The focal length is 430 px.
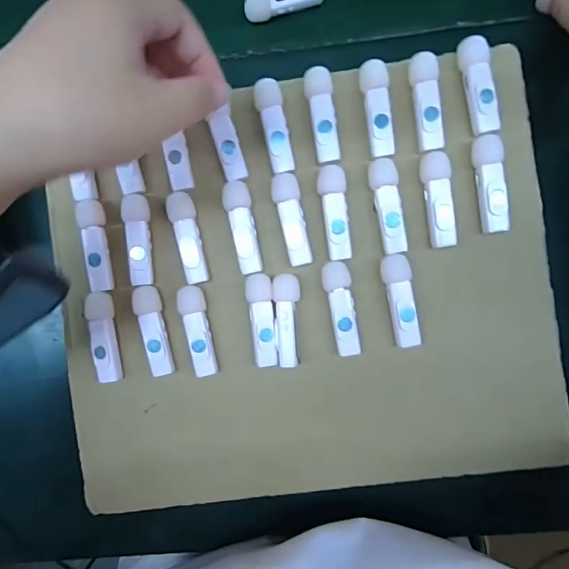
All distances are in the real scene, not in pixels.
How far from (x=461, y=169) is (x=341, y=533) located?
0.262m

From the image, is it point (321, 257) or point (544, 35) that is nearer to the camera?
point (321, 257)

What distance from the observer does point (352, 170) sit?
315 millimetres

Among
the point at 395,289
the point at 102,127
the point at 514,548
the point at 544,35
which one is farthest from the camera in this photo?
the point at 514,548

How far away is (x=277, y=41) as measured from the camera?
38.3 cm

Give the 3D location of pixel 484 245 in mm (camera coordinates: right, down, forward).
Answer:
(136, -26, 308)

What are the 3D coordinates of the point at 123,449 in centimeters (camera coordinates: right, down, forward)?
(-12.0, 12.3, 31.1)

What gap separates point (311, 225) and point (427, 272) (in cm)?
8.9

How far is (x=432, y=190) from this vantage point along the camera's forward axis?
0.303 m

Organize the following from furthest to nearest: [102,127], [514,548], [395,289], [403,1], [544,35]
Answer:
1. [514,548]
2. [403,1]
3. [544,35]
4. [395,289]
5. [102,127]

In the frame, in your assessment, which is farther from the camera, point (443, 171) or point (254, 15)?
point (254, 15)

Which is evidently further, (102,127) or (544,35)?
(544,35)

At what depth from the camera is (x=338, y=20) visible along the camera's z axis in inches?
15.44

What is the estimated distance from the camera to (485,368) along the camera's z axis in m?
0.312

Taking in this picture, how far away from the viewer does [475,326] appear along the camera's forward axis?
31.2 centimetres

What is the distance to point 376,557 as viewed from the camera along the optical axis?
0.267m

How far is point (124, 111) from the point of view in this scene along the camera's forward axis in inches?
7.10

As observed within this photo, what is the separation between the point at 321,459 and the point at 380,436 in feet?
0.151

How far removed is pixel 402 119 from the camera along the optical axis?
0.314m

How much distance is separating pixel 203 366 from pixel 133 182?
14.0cm

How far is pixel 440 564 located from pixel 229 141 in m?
0.300

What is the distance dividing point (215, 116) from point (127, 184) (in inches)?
3.10

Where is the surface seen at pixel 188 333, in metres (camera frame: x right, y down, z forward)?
(-0.068, 0.035, 0.300)
